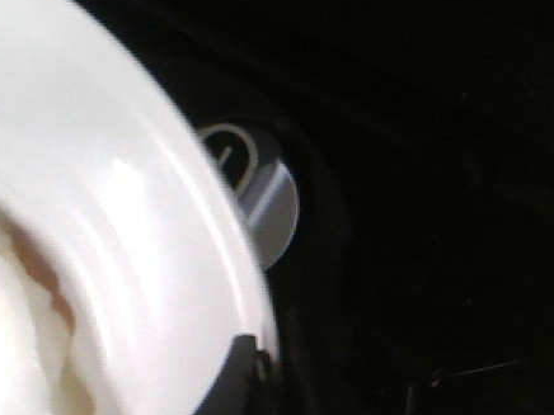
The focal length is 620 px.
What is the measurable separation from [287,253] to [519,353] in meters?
0.07

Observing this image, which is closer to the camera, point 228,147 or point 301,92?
point 228,147

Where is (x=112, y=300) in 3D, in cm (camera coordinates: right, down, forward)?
(-4.0, 2.3, 15.2)

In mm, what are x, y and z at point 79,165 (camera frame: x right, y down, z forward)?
(-47, -10, 149)

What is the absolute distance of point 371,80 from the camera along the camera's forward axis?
0.17m

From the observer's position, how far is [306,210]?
174mm

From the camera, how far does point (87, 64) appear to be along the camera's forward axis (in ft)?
0.45

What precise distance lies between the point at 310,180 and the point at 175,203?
0.163ft

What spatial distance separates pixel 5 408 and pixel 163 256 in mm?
56

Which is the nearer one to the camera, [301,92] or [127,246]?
[127,246]

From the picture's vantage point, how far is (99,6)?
0.601 ft

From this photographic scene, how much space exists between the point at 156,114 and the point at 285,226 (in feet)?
0.15

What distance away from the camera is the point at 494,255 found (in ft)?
0.55

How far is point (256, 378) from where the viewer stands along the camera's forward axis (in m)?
0.10

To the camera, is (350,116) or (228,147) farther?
(350,116)

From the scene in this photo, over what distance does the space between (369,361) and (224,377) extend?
0.09 meters

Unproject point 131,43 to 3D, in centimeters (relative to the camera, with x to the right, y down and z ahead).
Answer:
(-4.2, -4.7, 18.1)

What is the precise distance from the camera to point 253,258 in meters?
0.13

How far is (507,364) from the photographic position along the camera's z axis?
6.55 inches

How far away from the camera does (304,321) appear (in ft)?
0.39
